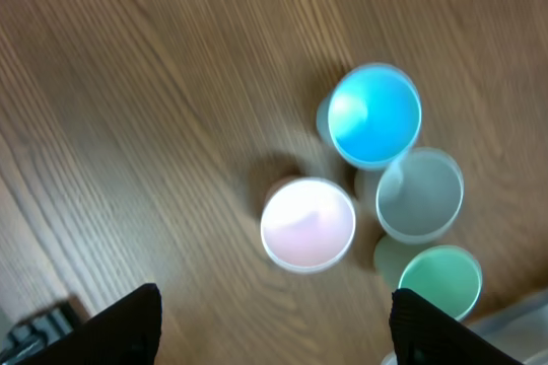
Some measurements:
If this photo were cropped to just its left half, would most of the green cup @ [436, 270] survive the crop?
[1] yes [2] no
2
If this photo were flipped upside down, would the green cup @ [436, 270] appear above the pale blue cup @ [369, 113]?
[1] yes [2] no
1
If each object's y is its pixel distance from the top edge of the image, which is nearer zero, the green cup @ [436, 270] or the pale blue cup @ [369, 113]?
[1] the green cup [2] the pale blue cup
2
